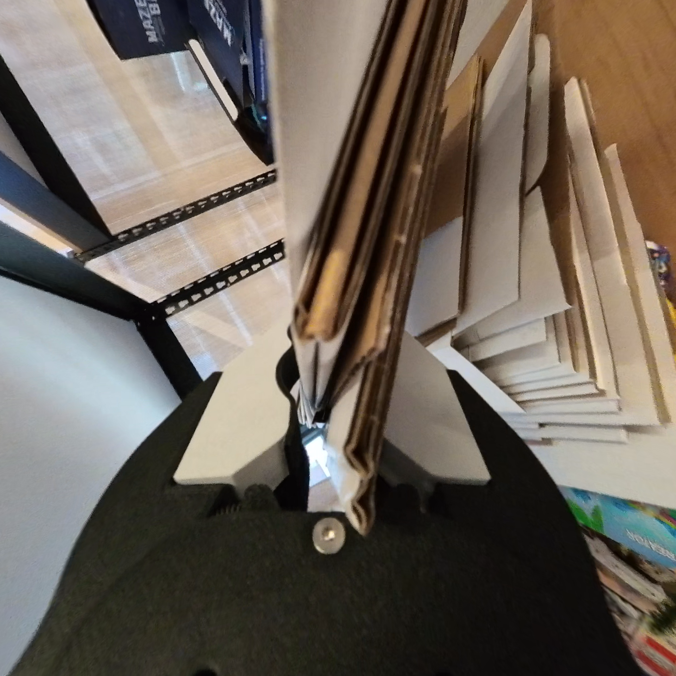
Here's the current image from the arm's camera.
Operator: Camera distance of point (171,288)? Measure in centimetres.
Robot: 63.1 centimeters
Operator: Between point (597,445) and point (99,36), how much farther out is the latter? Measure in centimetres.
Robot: 40.8 centimeters
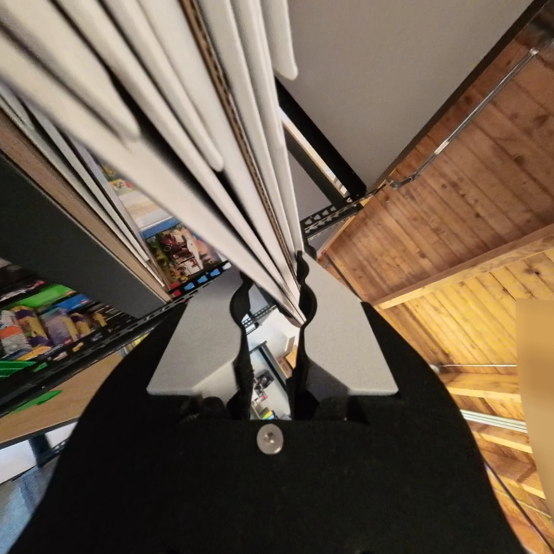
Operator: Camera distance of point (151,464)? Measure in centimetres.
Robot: 4.7 centimeters
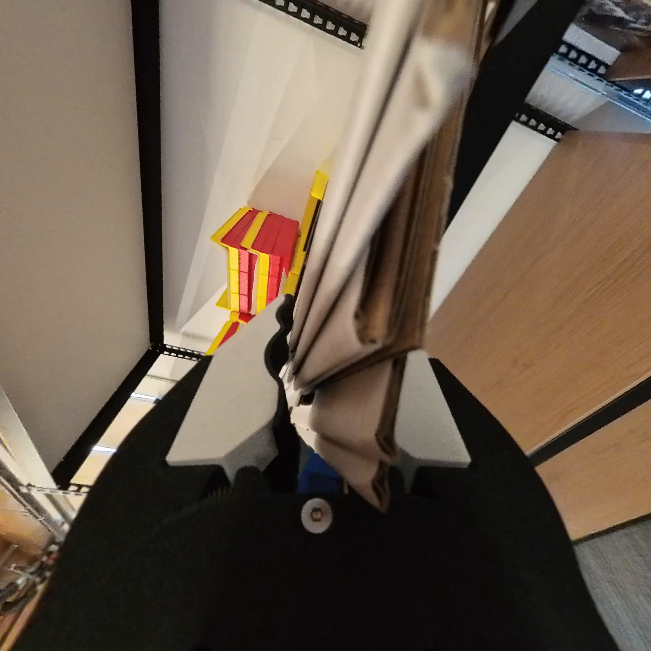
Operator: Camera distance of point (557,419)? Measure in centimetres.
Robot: 58.0 centimeters
